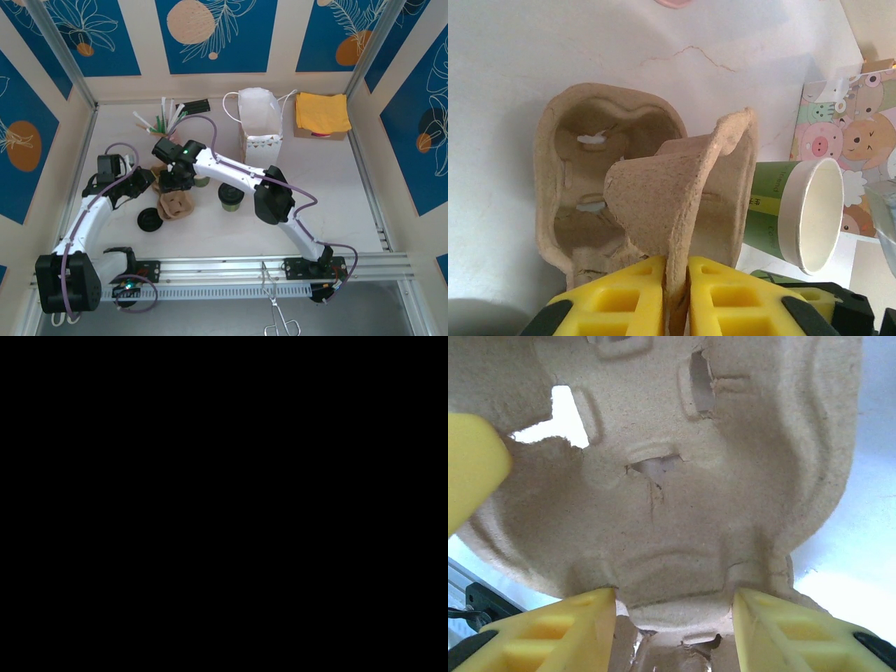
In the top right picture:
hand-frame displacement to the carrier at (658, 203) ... left 0.7 centimetres; up 1.8 centimetres; forward 1.3 centimetres
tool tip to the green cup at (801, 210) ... 11.4 centimetres
